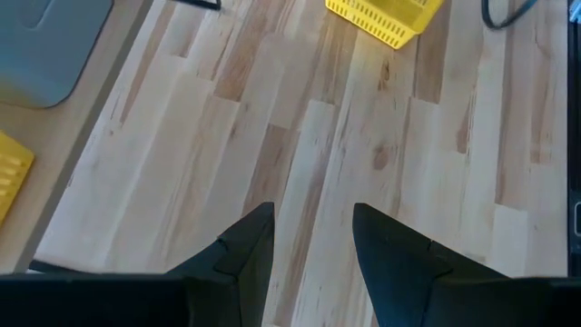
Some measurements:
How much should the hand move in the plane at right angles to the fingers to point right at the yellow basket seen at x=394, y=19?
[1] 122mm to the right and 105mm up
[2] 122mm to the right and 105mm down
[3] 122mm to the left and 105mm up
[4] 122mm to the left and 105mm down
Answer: 1
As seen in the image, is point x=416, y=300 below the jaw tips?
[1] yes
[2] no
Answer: 1
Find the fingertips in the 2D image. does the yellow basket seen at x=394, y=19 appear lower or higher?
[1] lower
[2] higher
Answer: 2
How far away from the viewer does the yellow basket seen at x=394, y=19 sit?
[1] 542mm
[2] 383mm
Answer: 2
